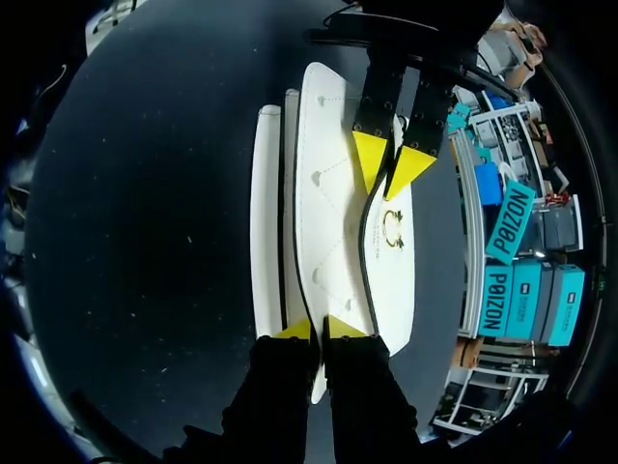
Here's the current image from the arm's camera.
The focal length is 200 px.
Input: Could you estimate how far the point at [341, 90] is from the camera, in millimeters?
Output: around 113 millimeters
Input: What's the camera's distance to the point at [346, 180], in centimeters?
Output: around 12.0 centimeters
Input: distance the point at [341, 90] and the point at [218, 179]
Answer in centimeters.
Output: around 10.2 centimeters
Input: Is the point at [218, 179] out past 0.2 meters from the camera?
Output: nope
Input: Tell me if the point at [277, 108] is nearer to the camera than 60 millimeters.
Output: nope
